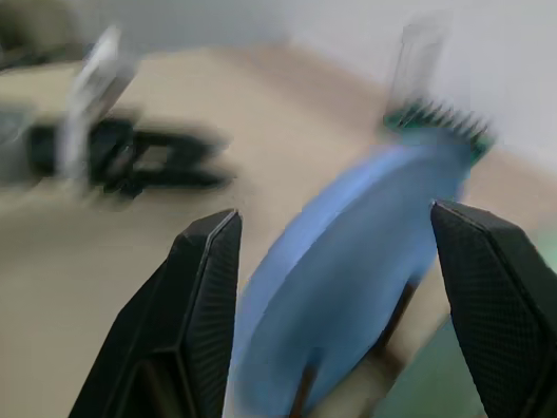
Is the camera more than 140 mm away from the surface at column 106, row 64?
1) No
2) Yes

2) Yes

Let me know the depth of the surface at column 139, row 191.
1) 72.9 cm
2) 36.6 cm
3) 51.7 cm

2) 36.6 cm

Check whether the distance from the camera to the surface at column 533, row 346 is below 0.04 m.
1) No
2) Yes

1) No

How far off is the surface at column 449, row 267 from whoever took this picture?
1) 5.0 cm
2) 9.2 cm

2) 9.2 cm

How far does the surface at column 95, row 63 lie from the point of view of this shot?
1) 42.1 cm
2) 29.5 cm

2) 29.5 cm

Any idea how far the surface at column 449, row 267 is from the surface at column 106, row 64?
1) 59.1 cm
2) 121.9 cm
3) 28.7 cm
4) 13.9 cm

3) 28.7 cm

